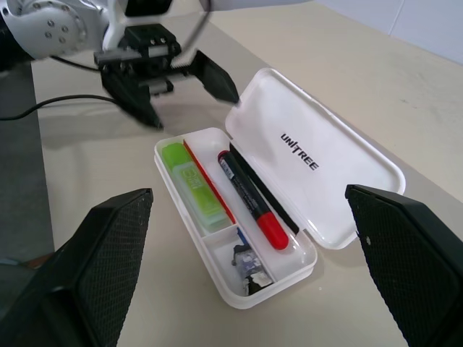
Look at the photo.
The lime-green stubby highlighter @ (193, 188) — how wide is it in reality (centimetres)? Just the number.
2.8
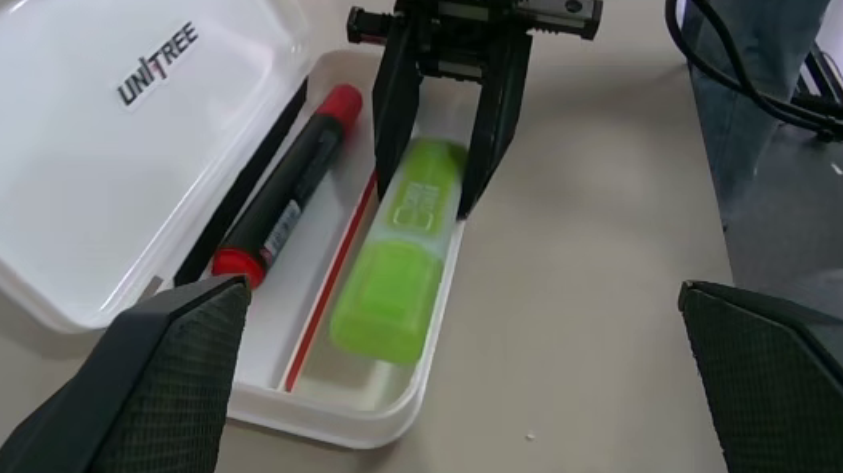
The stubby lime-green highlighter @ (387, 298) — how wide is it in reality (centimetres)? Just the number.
2.7
